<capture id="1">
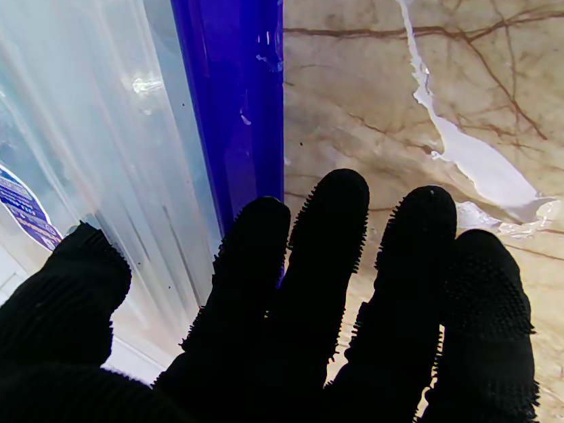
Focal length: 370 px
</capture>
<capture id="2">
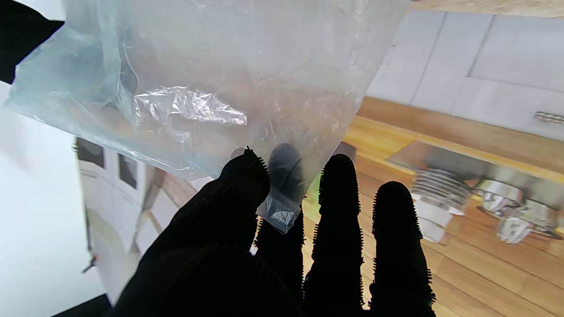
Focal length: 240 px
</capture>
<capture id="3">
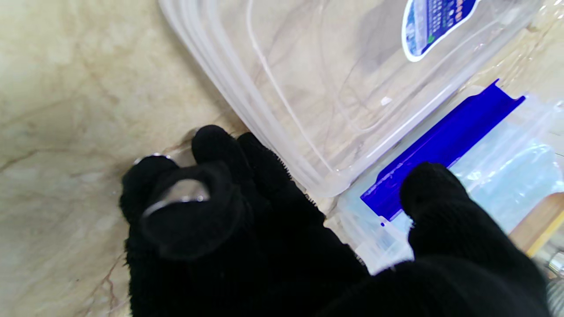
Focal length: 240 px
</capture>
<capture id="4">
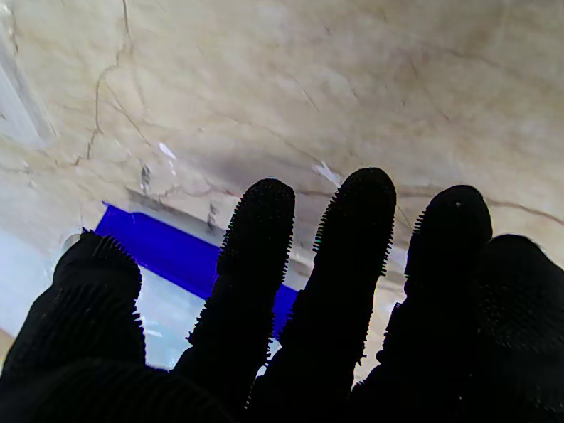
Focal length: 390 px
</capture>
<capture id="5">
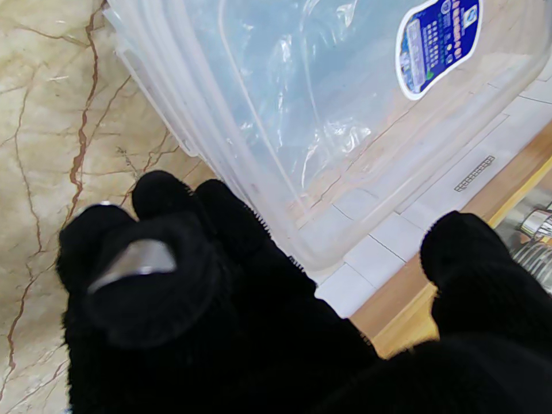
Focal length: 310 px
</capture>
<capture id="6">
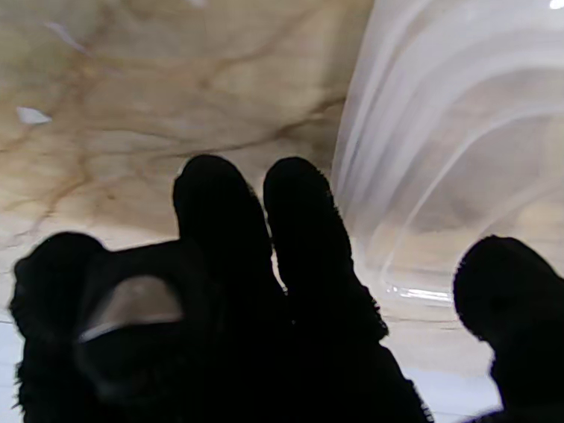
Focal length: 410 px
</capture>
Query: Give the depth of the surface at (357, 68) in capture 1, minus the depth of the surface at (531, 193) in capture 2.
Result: -148 millimetres.
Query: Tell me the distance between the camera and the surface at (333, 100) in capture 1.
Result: 126 millimetres.
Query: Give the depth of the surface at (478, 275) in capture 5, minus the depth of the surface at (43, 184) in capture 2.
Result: -1311 millimetres.
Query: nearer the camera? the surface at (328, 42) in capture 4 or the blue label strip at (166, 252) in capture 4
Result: The surface at (328, 42) in capture 4.
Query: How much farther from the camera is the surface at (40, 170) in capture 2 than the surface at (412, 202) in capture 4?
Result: 1186 millimetres.
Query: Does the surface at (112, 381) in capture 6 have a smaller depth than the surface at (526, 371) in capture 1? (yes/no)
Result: Yes.
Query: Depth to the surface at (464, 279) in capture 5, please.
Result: 74 millimetres.
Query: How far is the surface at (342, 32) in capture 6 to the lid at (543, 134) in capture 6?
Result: 53 millimetres.
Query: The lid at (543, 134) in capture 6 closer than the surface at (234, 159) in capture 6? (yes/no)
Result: Yes.
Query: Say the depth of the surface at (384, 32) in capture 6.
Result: 75 millimetres.
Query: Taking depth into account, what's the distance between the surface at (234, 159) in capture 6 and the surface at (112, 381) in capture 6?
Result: 65 millimetres.
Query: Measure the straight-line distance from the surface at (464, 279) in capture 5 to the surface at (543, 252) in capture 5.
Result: 351 millimetres.
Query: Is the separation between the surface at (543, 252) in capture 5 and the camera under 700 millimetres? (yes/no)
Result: Yes.
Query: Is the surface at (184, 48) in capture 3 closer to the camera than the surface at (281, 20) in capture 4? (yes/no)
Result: Yes.
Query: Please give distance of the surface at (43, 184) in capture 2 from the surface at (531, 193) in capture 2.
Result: 1987 millimetres.
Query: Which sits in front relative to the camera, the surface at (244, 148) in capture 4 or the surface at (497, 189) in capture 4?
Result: The surface at (497, 189) in capture 4.
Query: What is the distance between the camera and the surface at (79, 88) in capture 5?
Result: 175 millimetres.
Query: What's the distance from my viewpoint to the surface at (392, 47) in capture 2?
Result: 345 millimetres.
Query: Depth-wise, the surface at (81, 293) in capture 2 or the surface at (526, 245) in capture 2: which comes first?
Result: The surface at (526, 245) in capture 2.
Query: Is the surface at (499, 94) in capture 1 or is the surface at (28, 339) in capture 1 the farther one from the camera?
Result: The surface at (499, 94) in capture 1.
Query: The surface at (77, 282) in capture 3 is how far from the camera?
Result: 117 millimetres.
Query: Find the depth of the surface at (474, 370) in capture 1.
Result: 92 millimetres.
